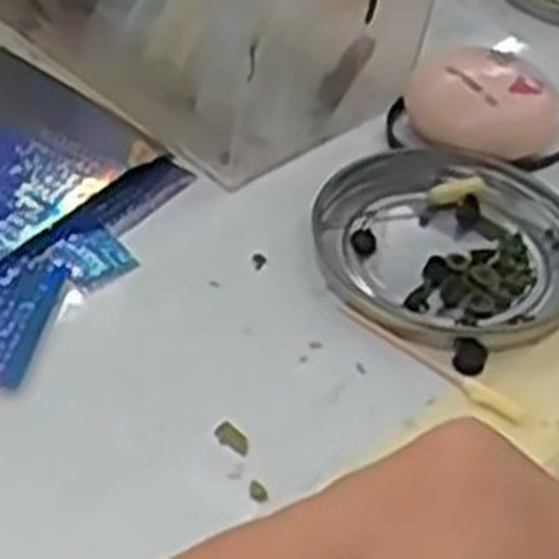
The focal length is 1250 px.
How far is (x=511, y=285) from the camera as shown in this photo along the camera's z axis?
0.369m

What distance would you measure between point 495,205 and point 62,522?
0.581 feet

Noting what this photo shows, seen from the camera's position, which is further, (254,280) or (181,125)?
(181,125)

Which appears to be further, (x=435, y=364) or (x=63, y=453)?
(x=435, y=364)

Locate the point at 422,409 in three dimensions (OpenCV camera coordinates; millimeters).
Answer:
(37, 34, 332)

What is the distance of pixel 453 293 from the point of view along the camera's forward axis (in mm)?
361

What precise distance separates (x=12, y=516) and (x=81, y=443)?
27 mm

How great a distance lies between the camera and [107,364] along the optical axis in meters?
0.329

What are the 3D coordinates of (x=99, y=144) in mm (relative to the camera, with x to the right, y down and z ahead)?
(-57, -43, 395)

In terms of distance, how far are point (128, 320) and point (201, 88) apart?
0.273ft

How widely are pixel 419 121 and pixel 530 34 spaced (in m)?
0.093

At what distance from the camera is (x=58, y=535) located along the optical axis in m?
0.288

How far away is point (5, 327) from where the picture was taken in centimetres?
33.2

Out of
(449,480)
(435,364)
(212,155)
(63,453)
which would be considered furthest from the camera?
(212,155)

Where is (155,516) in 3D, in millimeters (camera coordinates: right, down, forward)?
(-29, 56, 295)

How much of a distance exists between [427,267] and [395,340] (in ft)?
0.097

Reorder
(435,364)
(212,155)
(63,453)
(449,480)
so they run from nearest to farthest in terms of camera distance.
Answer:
(449,480) < (63,453) < (435,364) < (212,155)

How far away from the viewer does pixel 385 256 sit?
1.221 feet

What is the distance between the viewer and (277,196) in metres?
0.386

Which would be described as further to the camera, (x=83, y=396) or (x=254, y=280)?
(x=254, y=280)

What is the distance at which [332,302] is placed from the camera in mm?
357

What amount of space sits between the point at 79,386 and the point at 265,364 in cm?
5.1

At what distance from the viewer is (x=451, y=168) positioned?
0.401m
